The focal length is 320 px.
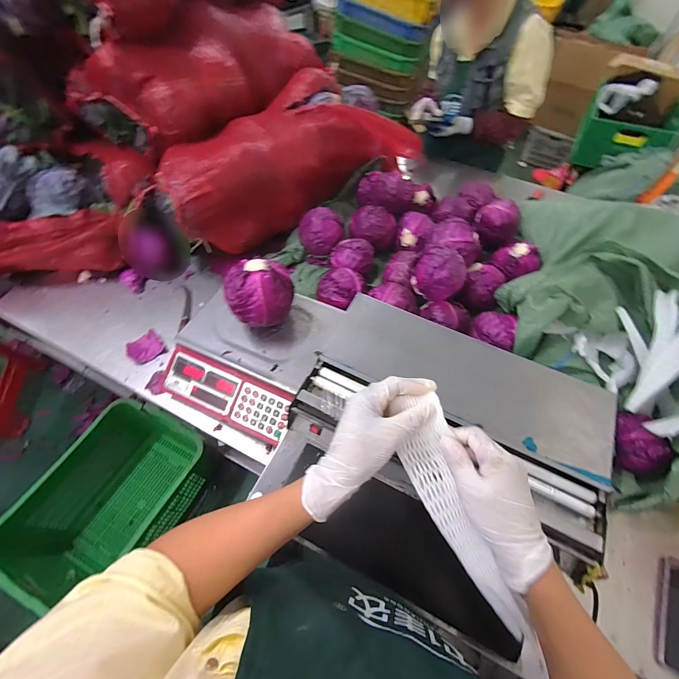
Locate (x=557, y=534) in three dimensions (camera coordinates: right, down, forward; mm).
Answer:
(298, 268, 421)

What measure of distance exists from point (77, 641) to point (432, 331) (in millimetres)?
581

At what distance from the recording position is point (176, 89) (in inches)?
30.44

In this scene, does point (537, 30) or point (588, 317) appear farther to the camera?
point (537, 30)

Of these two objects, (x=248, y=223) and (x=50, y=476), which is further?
(x=50, y=476)

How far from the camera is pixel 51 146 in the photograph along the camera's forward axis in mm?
887

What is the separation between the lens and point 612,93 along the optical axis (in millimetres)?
1396

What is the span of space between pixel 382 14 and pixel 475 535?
247.5cm

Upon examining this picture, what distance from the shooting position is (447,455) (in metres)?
0.315

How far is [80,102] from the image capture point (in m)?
0.816

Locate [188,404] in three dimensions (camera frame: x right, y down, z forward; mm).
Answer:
(-306, 134, 664)

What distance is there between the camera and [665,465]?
499mm

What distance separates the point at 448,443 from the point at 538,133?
8.598 ft

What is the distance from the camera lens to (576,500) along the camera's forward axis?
0.434 metres

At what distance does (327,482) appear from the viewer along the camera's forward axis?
0.286 metres

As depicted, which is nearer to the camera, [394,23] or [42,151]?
[42,151]

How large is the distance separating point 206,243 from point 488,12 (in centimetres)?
115.6

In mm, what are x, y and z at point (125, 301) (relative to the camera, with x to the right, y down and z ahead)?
(-543, -94, 840)

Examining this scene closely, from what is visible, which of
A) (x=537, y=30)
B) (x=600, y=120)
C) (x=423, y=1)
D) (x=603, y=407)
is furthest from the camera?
(x=423, y=1)

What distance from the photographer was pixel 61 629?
9.31 inches

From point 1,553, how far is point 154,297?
1130 millimetres

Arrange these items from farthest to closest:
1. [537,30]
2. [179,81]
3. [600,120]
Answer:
[600,120], [537,30], [179,81]

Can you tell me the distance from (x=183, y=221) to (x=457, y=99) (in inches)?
41.22
